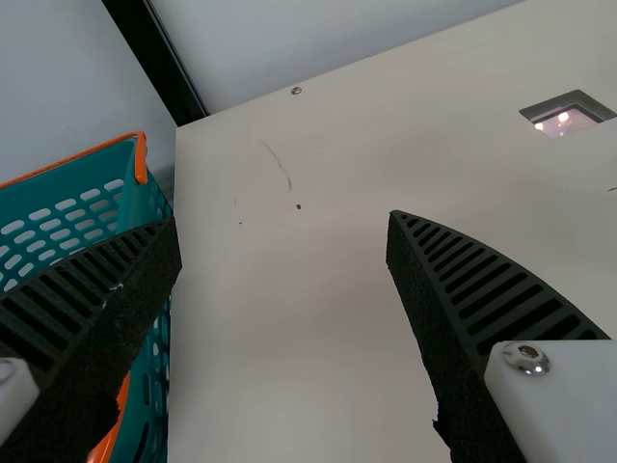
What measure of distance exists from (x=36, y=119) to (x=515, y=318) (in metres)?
0.63

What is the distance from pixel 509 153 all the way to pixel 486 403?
0.31 meters

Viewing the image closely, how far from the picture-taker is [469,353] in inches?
3.00

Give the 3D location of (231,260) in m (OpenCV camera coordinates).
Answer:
(-0.068, 0.031, 0.333)

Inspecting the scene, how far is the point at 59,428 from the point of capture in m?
0.07

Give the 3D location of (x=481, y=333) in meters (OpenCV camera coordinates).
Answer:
(0.037, 0.023, 0.081)

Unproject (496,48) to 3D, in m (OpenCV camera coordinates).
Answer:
(0.220, -0.207, 0.436)

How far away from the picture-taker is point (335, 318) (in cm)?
27.4

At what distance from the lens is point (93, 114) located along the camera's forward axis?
1.728ft

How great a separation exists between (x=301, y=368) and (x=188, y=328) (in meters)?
0.10

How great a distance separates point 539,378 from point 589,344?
0.01 metres

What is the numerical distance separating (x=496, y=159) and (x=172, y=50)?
1.294 feet

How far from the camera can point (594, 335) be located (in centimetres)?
7.7

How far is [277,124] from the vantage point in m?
0.45

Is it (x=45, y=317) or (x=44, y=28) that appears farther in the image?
(x=44, y=28)

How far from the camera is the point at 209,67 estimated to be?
1.675ft

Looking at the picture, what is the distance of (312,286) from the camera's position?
0.969 ft

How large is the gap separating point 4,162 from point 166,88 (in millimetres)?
285

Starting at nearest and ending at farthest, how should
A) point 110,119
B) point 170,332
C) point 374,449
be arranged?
1. point 374,449
2. point 170,332
3. point 110,119

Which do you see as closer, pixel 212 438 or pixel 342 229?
pixel 212 438

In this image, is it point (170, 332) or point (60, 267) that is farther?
point (170, 332)

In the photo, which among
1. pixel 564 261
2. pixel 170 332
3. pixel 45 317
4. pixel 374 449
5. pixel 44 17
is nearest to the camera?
pixel 45 317

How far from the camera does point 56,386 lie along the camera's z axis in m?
0.07
